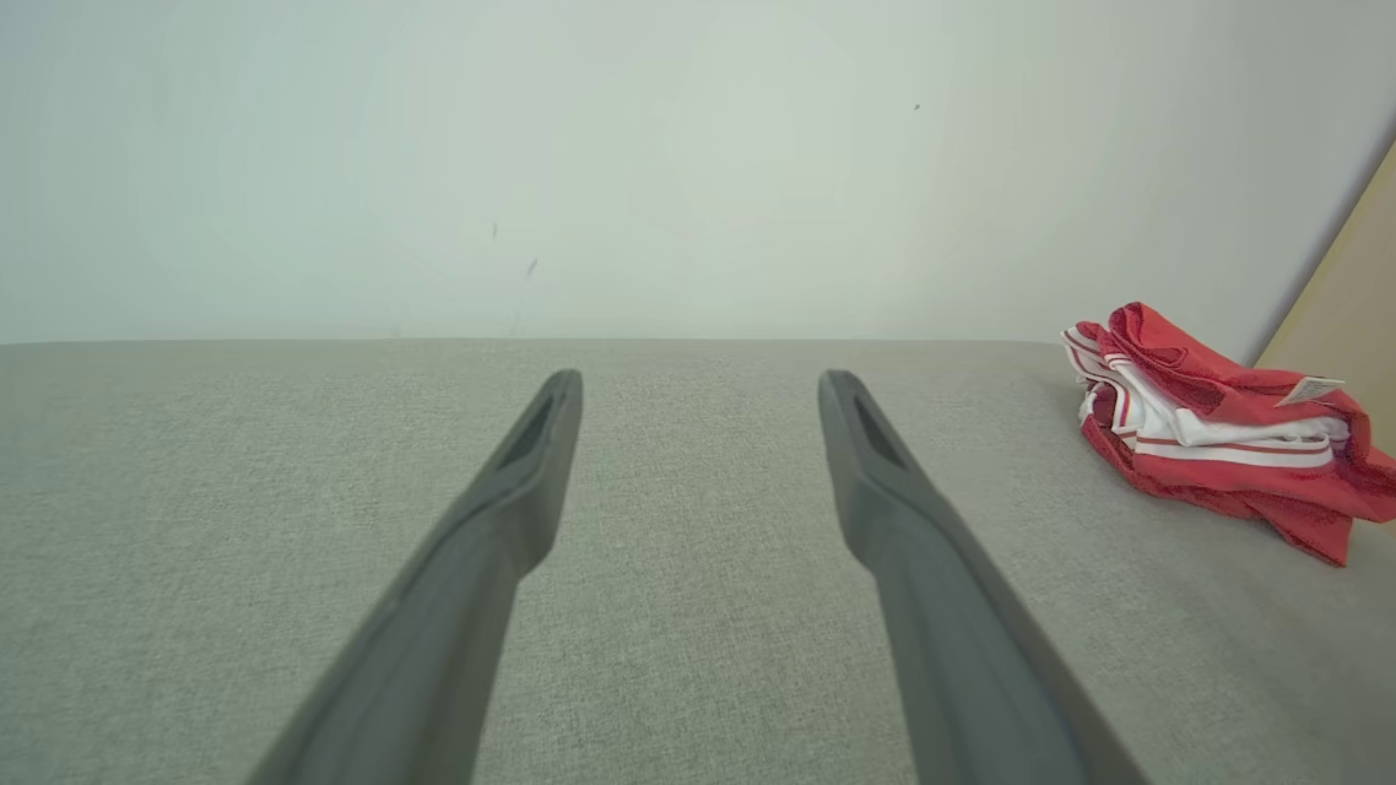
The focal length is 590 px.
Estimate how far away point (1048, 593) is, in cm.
28.8
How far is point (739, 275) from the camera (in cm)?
60.9
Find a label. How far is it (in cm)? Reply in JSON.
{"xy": [1313, 388], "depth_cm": 34.1}
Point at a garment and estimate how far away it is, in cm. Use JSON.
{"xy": [1188, 425], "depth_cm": 34.4}
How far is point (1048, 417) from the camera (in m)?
0.44
